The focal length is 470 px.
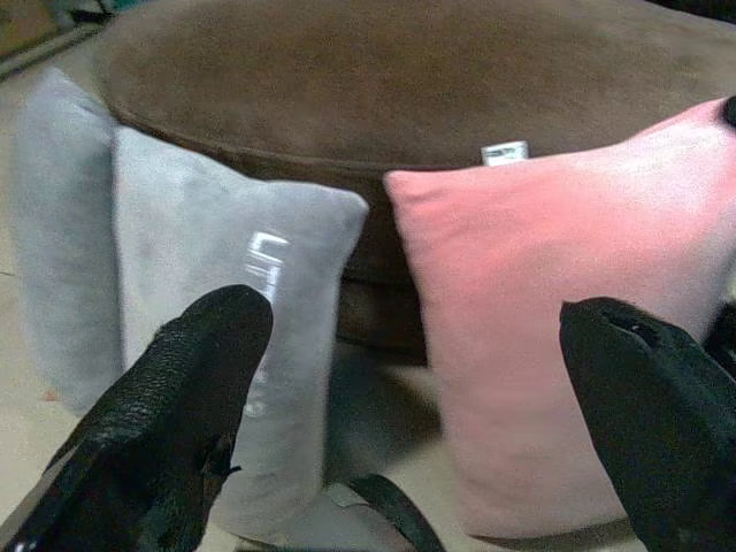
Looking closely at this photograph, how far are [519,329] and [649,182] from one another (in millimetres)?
136

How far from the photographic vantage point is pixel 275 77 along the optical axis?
39.6cm

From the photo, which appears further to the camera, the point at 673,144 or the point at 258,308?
the point at 673,144

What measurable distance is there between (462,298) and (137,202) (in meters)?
0.27

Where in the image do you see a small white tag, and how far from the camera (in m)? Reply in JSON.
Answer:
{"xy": [504, 151], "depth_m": 0.353}

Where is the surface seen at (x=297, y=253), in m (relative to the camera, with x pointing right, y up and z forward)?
(-0.052, 0.015, 0.318)

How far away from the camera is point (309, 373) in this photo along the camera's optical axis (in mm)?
368

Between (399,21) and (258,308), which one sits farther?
(399,21)

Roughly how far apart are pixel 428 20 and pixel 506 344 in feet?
0.94

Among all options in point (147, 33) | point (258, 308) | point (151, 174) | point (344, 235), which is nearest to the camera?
point (258, 308)

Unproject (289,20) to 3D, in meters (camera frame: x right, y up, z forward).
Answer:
(-0.078, 0.235, 0.430)

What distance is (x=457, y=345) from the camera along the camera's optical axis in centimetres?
36.6

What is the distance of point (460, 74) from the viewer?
371mm

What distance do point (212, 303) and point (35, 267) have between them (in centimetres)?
53.9

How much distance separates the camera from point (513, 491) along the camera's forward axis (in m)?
0.42

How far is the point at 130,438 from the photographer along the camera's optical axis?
56 mm

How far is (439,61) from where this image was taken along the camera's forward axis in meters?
0.38

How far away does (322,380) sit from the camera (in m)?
0.38
